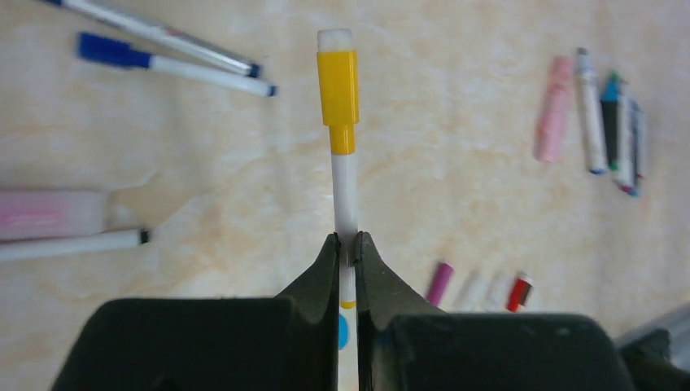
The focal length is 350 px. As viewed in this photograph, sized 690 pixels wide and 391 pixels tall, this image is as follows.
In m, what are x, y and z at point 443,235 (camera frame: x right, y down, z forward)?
(0.082, 0.036, 0.311)

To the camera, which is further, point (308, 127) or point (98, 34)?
point (308, 127)

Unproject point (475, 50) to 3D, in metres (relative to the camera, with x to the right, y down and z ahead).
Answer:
(0.111, -0.129, 0.312)

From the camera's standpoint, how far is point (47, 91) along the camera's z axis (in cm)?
18.2

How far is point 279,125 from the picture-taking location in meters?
0.238

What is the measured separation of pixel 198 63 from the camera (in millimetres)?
214

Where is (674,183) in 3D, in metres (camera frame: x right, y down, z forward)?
(0.463, -0.017, 0.498)

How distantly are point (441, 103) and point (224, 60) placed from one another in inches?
6.92

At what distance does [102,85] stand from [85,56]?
1.6 centimetres

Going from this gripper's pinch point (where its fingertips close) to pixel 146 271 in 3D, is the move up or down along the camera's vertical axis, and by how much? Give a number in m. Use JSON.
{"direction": "down", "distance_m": 0.026}

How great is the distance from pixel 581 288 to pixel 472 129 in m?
0.257

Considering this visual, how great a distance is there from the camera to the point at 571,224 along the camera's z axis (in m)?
0.395

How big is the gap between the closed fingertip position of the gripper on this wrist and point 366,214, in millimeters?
126

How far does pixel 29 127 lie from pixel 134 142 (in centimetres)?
4.7

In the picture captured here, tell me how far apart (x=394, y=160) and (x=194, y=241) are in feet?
0.516

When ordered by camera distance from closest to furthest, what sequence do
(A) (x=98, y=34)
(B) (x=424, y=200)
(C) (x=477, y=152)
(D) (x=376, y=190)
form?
(A) (x=98, y=34) < (D) (x=376, y=190) < (B) (x=424, y=200) < (C) (x=477, y=152)

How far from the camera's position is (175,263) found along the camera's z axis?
216mm

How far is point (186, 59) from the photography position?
21.1cm

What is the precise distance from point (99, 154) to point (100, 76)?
42 mm

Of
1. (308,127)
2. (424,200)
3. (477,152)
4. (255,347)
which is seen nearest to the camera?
(255,347)

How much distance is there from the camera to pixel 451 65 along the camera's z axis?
0.301 metres

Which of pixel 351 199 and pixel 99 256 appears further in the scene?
pixel 99 256

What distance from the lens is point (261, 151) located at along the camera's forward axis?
9.22 inches

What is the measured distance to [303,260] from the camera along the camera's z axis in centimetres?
25.4

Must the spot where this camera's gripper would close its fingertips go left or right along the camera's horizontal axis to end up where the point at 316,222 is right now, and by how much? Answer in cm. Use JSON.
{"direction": "left", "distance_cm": 2.5}

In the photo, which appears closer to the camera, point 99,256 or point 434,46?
point 99,256

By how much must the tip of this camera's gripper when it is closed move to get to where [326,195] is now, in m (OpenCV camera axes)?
(-0.018, -0.019, 0.109)
